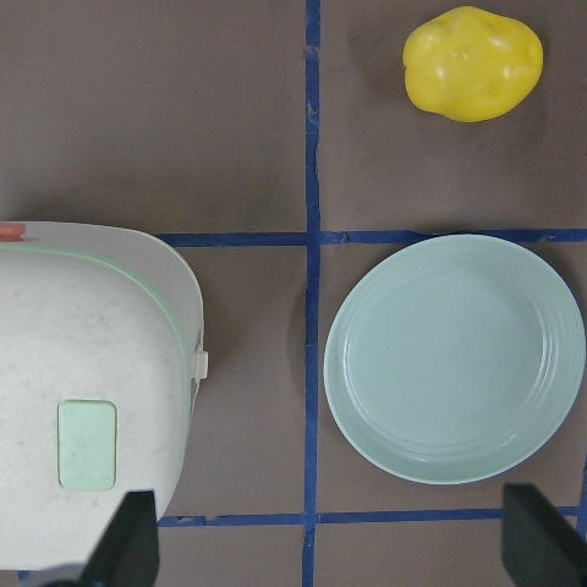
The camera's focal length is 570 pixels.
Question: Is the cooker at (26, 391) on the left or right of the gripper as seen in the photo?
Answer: left

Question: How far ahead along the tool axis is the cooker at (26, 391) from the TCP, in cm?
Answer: ~9.4 cm

